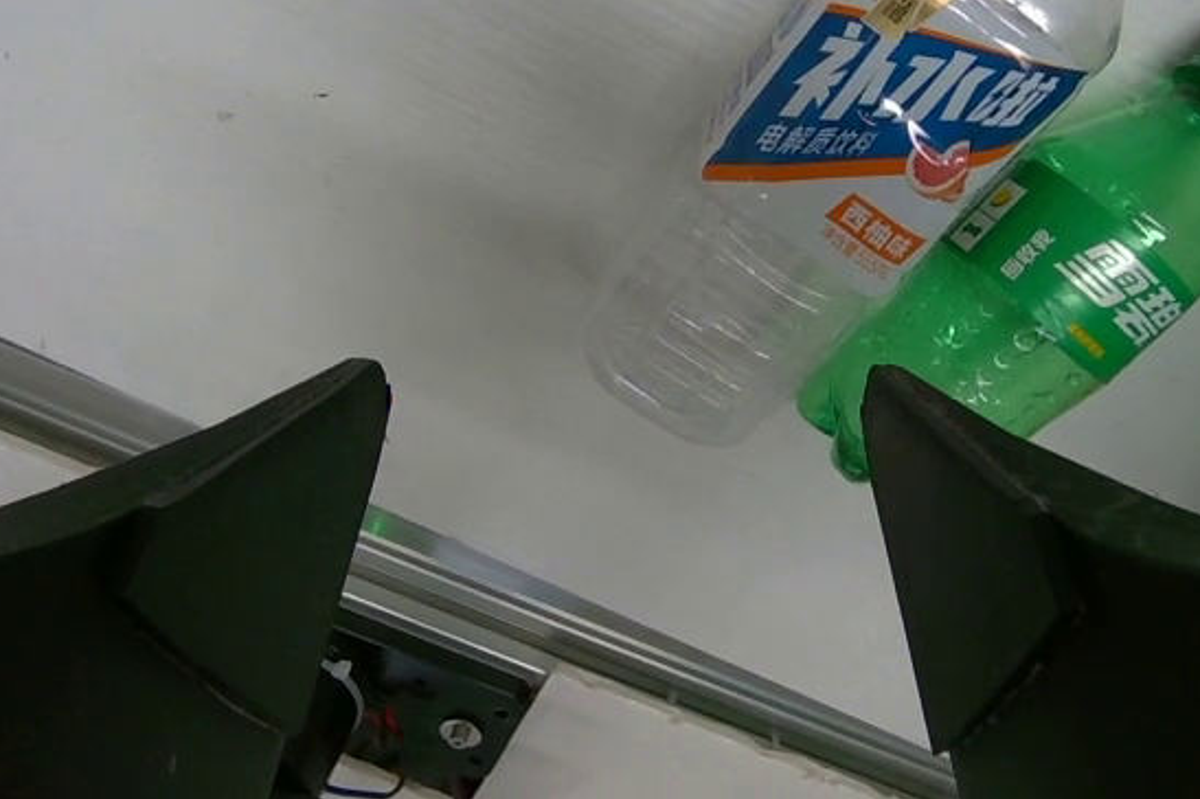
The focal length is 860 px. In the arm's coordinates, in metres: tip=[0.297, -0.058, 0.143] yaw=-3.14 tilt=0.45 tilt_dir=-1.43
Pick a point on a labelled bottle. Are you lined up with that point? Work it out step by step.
Labelled bottle: at (961, 14)
Going straight down, the gripper lands at: (654, 214)
Error right in the image ~ 0.067 m
Error up in the image ~ 0.053 m
Image right, in the arm's axes = (cos(yaw), sin(yaw)) = (cos(-3.14), sin(-3.14)) = (-1.000, -0.002)
Image up, in the arm's axes = (-sin(yaw), cos(yaw)) = (0.002, -1.000)
Move = error right * image right + error up * image up = 0.067 * (-1.000, -0.002) + 0.053 * (0.002, -1.000) = (-0.067, -0.053) m
Target = tip + move = (0.297, -0.058) + (-0.067, -0.053) = (0.230, -0.111) m
Distance to move = sqrt((-0.067)**2 + (-0.053)**2) = 0.085 m
Lined up (within 0.02 m)? 0.085 >= 0.02, so no
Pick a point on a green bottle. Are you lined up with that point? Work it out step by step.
Green bottle: at (1097, 242)
Going straight down, the gripper lands at: (654, 214)
Error right in the image ~ 0.110 m
Error up in the image ~ -0.002 m
Image right, in the arm's axes = (cos(yaw), sin(yaw)) = (cos(-3.14), sin(-3.14)) = (-1.000, -0.002)
Image up, in the arm's axes = (-sin(yaw), cos(yaw)) = (0.002, -1.000)
Move = error right * image right + error up * image up = 0.110 * (-1.000, -0.002) + (-0.002) * (0.002, -1.000) = (-0.110, 0.002) m
Target = tip + move = (0.297, -0.058) + (-0.110, 0.002) = (0.187, -0.056) m
Distance to move = sqrt((-0.110)**2 + 0.002**2) = 0.110 m
Lined up (within 0.02 m)? 0.110 >= 0.02, so no
